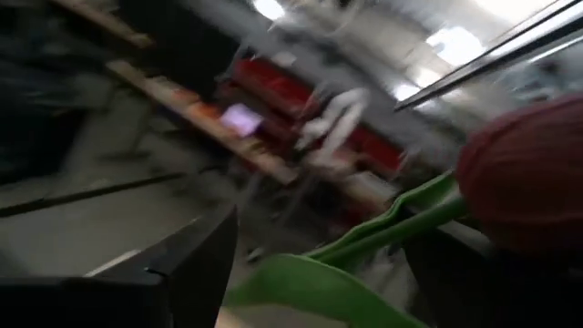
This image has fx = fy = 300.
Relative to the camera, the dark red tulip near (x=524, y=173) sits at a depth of 0.06 metres.
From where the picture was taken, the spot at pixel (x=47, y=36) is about 2.51 metres away.
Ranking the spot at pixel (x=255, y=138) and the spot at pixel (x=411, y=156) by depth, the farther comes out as the spot at pixel (x=411, y=156).
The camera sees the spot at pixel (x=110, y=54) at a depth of 3.00 metres.
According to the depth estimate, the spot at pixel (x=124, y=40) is 3.02 metres from the camera.
